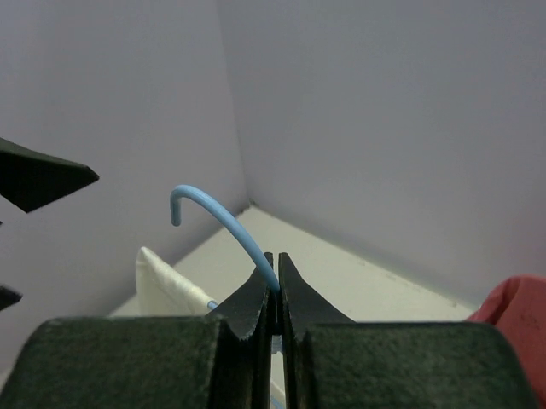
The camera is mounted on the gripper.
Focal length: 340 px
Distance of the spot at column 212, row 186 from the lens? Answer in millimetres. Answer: 1029
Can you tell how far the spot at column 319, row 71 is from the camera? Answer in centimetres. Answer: 73.9
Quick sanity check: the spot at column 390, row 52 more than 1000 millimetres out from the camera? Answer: no
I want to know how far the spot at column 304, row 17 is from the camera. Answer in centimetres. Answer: 69.4
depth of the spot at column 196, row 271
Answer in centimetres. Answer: 92.9
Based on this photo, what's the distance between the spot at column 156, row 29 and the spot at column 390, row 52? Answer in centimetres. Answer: 49.8
